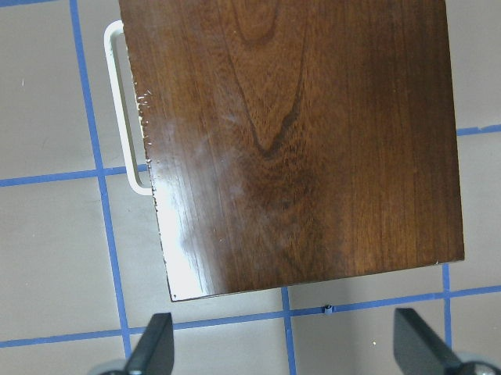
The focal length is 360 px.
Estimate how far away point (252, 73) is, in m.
0.29
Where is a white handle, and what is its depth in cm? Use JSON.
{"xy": [115, 29], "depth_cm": 33.8}
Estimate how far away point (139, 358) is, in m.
0.11
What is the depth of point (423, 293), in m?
0.53
